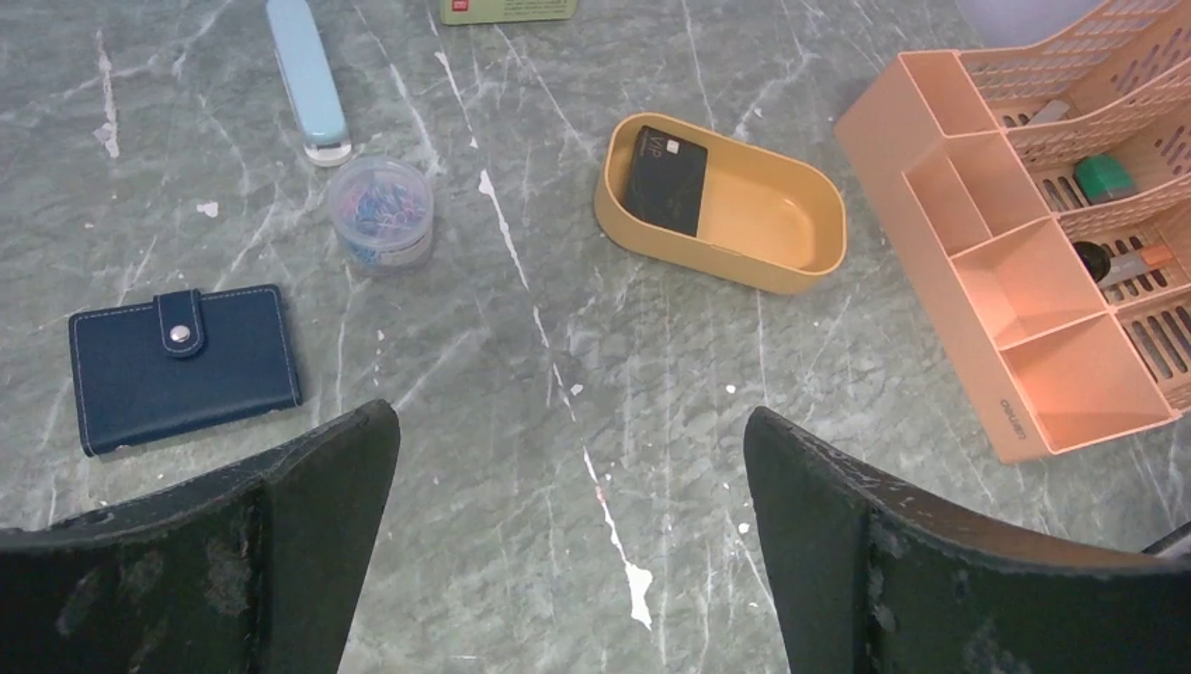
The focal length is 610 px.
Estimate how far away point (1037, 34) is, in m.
0.676
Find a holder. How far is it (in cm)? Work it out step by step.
Position in the image: (183, 364)
Edge pixels: (165, 293), (195, 431)
Span in the image = sqrt((195 - 165)**2 + (431 - 293)**2) = 141 px
True span ~ 7.9 cm
Depth = focal length * true span / span in the image = 610 * 7.9 / 141 = 34.2 cm
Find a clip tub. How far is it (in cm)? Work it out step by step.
Position in the image: (379, 211)
Edge pixels: (381, 156), (381, 268)
Span in the image = 268 - 156 = 112 px
True span ~ 6.7 cm
Depth = focal length * true span / span in the image = 610 * 6.7 / 112 = 36.5 cm
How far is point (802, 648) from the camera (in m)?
0.107
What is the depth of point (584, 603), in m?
0.354
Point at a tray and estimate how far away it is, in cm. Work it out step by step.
Position in the image: (785, 225)
Edge pixels: (602, 170), (846, 241)
Span in the image = sqrt((846 - 602)**2 + (241 - 170)**2) = 254 px
True span ~ 19.3 cm
Depth = focal length * true span / span in the image = 610 * 19.3 / 254 = 46.4 cm
